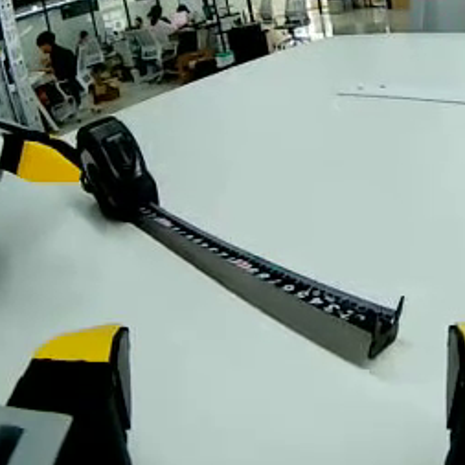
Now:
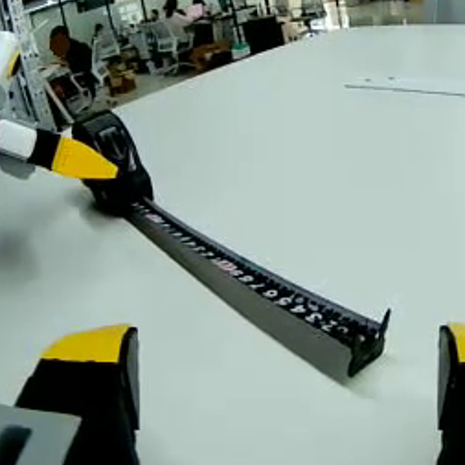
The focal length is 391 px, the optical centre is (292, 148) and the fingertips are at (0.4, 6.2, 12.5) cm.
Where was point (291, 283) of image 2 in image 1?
[307, 278]
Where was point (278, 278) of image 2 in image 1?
[294, 274]
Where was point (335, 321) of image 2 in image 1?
[352, 310]
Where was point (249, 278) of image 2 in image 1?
[265, 275]
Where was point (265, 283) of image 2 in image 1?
[282, 279]
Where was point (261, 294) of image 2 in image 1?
[279, 289]
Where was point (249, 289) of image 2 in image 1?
[266, 285]
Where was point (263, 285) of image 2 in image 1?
[280, 281]
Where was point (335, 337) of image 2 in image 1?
[354, 323]
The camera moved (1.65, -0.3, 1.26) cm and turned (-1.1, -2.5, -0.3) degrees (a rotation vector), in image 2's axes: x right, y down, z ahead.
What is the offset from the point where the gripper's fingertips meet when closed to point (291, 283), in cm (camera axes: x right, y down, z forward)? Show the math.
Same point in image 1: (307, 278)
Lens distortion: small
With the camera's turn undone = (307, 278) rotated by (1.1, 2.5, 0.3) degrees = (323, 270)
Disparity in x = 323 - 291 = 32 px
Pixels from centre = 323 - 292 = 31 px
Depth = (focal length * move right - pixels from centre * move ahead) / disparity = (391 * 1.65 - 31 * 1.26) / 32 = (645.15 - 39.06) / 32 = 606.09 / 32 = 18.9 cm
Right of the camera: about 0.0 cm
Down from the camera: about 6.9 cm
From the fingertips = (right, down, depth) - fingertips = (0.0, 6.9, 18.9) - (0.4, 6.2, 12.5) = (-0.4, 0.7, 6.4) cm
Is that point where the fingertips would close? no
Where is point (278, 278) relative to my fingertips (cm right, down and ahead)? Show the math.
Same point in image 1: (294, 274)
Lens distortion: small
With the camera's turn undone = (294, 274) rotated by (1.1, 2.5, 0.3) degrees = (310, 266)
Disparity in x = 310 - 278 = 32 px
Pixels from centre = 310 - 292 = 18 px
Depth = (focal length * move right - pixels from centre * move ahead) / disparity = (391 * 1.65 - 18 * 1.26) / 32 = (645.15 - 22.68) / 32 = 622.47 / 32 = 19.5 cm
Right of the camera: about -0.7 cm
Down from the camera: about 6.7 cm
From the fingertips = (right, down, depth) - fingertips = (-0.7, 6.7, 19.5) - (0.4, 6.2, 12.5) = (-1.1, 0.5, 7.0) cm
Is that point where the fingertips would close? no
